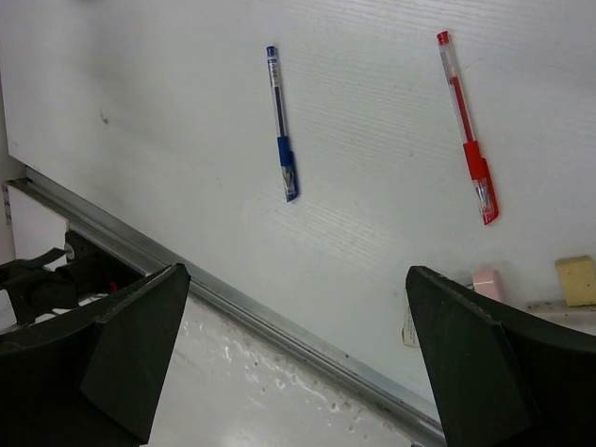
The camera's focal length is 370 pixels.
<question>Give me the depth of the surface at (x=582, y=140).</question>
<answer>25.0 cm, roughly.</answer>
<question>Give me the direct distance from the blue pen at (x=282, y=124) to the red pen at (x=468, y=128).</question>
<answer>~16.7 cm</answer>
<question>Please identify which of the blue pen at (x=282, y=124) and the surface at (x=58, y=209) is nearest the camera.</question>
<answer>The blue pen at (x=282, y=124) is nearer.</answer>
<question>Could you tell me how far apart the surface at (x=558, y=140) and the surface at (x=582, y=140) really are?</question>
<answer>My estimate is 1.3 cm.</answer>
<question>Can you tell how much farther the camera is from the surface at (x=558, y=140) than from the surface at (x=503, y=363)?</question>
<answer>About 17.7 cm.</answer>
<question>i need the depth for the red pen at (x=468, y=128)</question>
<answer>Roughly 28.0 cm.</answer>
<question>Which of the two, the surface at (x=87, y=125) or the surface at (x=118, y=51), is further from the camera?</question>
<answer>My answer is the surface at (x=87, y=125).</answer>
<question>Estimate depth: the surface at (x=124, y=63).</question>
<answer>Estimated at 45.5 cm.</answer>
